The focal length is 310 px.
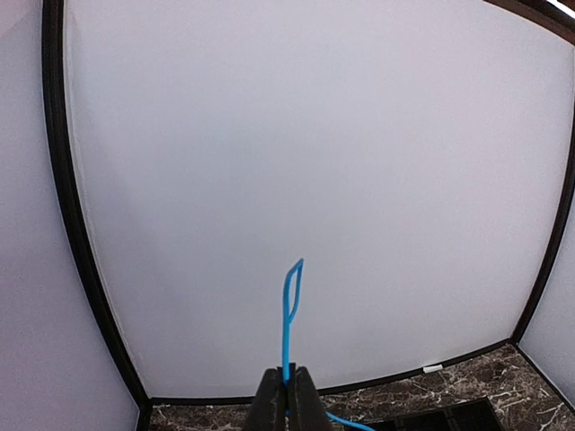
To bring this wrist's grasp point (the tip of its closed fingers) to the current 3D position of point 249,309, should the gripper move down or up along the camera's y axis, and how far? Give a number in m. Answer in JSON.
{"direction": "down", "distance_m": 0.136}

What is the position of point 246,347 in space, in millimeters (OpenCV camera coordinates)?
(-75, 295, 651)

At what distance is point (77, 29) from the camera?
1.250ft

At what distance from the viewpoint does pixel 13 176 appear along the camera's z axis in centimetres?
32.7

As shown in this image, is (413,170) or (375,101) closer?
(375,101)

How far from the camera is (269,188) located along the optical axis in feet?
1.732

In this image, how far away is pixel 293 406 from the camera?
71mm

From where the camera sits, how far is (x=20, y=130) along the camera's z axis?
1.102ft

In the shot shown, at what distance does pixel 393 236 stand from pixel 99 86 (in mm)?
614

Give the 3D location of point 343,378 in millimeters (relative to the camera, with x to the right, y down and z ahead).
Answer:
(169, 430, 732)

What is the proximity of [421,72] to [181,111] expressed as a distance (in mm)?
430

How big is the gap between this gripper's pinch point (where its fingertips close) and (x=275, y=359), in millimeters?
648

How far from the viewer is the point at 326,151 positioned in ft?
1.694

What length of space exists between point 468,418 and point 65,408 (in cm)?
86.3

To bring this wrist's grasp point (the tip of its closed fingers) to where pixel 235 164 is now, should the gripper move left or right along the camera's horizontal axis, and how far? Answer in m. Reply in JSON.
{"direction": "left", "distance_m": 0.076}

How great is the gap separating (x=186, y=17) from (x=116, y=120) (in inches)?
8.12

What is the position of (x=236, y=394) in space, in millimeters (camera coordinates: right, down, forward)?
(-113, 464, 709)

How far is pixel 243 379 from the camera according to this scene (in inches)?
27.13

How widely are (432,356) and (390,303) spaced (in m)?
0.305

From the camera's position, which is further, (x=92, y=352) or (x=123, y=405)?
(x=123, y=405)

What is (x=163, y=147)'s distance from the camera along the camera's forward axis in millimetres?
480

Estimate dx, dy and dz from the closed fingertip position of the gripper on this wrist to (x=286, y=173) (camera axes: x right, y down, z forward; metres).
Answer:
(0.008, -0.127, 0.430)

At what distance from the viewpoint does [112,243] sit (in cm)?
52.7

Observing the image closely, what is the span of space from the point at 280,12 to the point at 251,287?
503mm

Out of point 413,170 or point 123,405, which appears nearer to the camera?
point 413,170

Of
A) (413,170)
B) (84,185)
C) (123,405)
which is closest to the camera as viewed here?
(84,185)

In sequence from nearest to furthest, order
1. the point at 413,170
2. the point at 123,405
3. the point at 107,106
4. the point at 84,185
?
the point at 107,106
the point at 84,185
the point at 413,170
the point at 123,405
